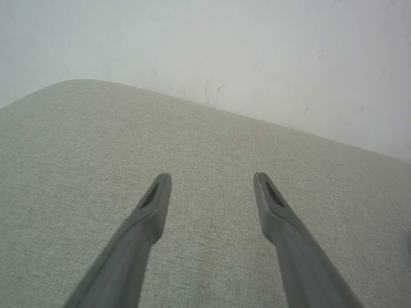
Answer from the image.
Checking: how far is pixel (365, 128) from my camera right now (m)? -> approximately 0.518 m
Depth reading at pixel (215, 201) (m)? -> approximately 0.225 m
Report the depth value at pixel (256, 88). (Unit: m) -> approximately 0.522 m
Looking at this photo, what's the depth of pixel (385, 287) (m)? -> approximately 0.178 m
